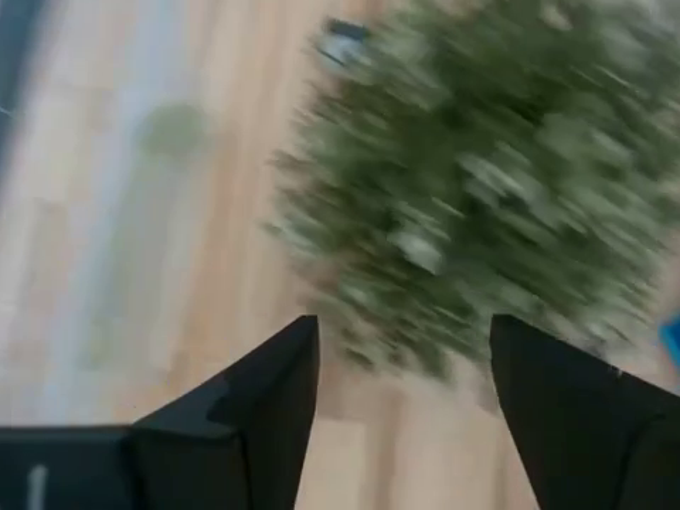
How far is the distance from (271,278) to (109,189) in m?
0.136

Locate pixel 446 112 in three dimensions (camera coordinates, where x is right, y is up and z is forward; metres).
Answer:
(0.036, 0.047, 0.151)

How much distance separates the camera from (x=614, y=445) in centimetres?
6.0

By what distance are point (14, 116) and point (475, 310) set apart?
1.212ft

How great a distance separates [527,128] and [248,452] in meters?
0.119

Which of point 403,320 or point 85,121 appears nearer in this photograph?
point 403,320

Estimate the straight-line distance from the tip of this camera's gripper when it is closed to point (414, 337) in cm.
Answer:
6.8

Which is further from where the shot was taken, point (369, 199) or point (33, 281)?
point (33, 281)

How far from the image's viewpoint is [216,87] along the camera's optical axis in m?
0.359

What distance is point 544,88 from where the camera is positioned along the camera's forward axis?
14.1cm

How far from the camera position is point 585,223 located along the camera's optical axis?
123 millimetres

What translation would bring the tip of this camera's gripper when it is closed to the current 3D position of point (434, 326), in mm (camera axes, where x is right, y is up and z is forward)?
(18, -6, 59)

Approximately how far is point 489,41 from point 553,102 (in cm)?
3.1

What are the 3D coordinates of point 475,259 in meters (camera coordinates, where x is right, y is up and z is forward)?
(0.042, -0.002, 0.139)

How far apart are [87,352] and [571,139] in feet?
1.067

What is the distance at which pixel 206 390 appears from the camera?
70 millimetres

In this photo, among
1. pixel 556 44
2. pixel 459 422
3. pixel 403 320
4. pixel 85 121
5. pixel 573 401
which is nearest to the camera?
pixel 573 401

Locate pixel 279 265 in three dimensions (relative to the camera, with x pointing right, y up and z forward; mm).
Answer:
(-43, -8, 333)

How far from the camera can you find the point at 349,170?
0.167 m

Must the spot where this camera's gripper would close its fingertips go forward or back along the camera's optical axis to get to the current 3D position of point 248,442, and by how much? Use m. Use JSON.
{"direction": "back", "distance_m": 0.048}

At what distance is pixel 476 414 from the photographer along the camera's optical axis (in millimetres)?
313

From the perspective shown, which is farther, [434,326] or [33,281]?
[33,281]

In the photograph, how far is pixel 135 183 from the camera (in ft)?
1.132

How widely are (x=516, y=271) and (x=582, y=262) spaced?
0.064 feet

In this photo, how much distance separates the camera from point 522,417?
8.8 centimetres

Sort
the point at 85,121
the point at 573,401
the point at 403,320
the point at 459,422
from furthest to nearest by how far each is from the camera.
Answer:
the point at 85,121
the point at 459,422
the point at 403,320
the point at 573,401

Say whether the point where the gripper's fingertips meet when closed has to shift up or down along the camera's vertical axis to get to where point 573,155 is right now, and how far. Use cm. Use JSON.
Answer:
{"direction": "up", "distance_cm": 4.8}
